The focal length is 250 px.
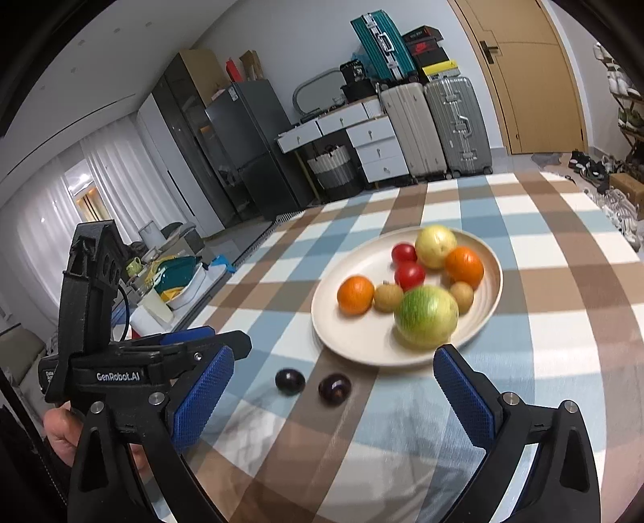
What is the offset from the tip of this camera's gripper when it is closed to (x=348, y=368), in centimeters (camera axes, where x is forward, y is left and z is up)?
(8.3, -1.2, -4.4)

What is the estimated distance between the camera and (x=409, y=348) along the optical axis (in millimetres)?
199

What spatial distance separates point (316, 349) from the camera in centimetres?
24.7

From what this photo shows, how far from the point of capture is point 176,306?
2.354ft

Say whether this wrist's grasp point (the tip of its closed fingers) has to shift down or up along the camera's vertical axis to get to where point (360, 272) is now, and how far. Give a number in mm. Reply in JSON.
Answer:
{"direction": "up", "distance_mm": 44}

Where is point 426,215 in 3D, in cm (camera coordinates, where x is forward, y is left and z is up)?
(37.5, -15.2, 10.4)

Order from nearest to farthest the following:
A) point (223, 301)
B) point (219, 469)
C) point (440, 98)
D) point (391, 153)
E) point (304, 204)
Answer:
point (219, 469) → point (223, 301) → point (440, 98) → point (391, 153) → point (304, 204)

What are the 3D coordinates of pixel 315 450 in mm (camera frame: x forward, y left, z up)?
(158, 14, -133)

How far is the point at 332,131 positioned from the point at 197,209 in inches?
87.41

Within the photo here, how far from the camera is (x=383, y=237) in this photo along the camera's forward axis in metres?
0.317

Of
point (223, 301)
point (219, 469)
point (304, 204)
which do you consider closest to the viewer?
point (219, 469)

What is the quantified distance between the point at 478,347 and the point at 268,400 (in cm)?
19.6

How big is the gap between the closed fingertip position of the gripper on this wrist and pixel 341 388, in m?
0.071

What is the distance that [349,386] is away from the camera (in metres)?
0.183

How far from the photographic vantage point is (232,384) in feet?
0.813

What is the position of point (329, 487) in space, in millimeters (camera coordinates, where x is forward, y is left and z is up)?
(128, 3, -148)

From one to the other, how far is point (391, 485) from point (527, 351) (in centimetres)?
14.2

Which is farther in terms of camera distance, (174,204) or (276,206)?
(174,204)

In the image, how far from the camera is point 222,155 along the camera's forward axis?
2.237m

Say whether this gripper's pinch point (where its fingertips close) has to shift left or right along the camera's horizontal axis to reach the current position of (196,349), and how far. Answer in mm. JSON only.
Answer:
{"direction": "left", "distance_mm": 84}

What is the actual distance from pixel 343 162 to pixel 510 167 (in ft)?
4.394

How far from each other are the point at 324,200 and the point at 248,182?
813mm

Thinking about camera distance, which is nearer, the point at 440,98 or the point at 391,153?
the point at 440,98

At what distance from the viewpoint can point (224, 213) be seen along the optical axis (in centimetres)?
281.9

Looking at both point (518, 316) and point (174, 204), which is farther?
point (174, 204)

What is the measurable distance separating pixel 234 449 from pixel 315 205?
2.169 meters

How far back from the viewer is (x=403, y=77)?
1.229 metres
